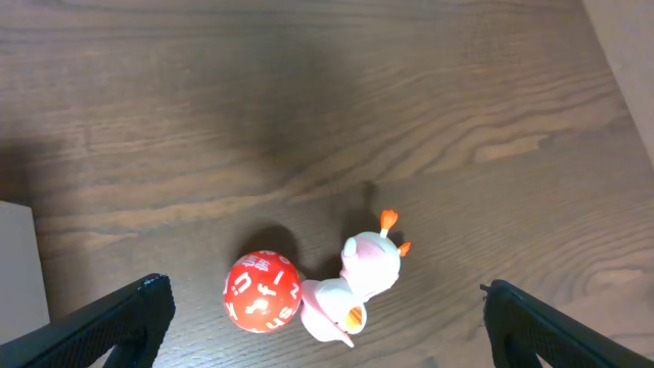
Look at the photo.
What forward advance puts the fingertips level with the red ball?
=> 118 mm
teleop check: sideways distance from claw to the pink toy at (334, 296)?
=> Right: 8 mm
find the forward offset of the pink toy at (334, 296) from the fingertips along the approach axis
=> 140 mm
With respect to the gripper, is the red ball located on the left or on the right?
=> Left
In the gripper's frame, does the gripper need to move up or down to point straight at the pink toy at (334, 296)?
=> Down
